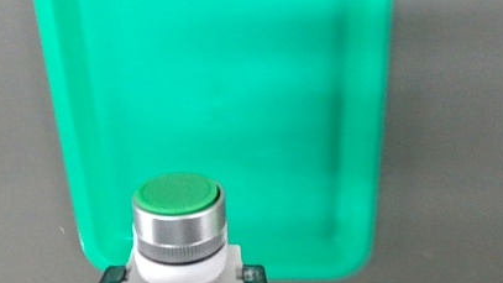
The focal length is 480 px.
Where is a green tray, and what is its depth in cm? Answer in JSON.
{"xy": [214, 16], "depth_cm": 37.7}
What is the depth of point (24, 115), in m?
0.425
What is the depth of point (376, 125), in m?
0.372
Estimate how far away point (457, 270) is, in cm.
45.1
